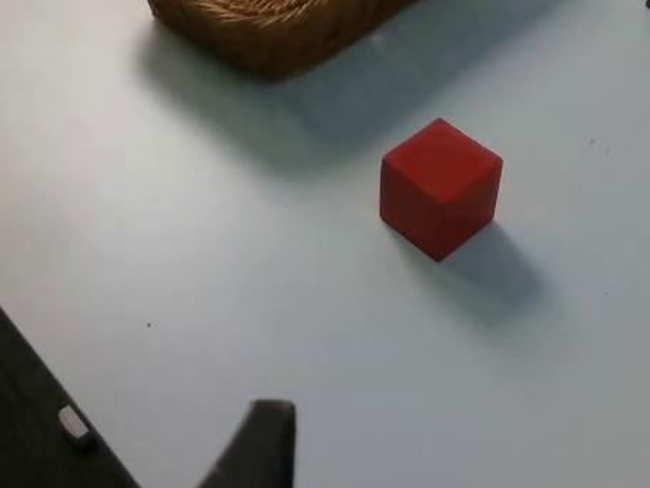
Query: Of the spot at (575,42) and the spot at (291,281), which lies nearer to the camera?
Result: The spot at (291,281) is the nearer one.
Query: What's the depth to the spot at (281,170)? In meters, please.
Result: About 0.552 metres.
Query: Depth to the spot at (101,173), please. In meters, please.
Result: It's roughly 0.556 metres from the lens.
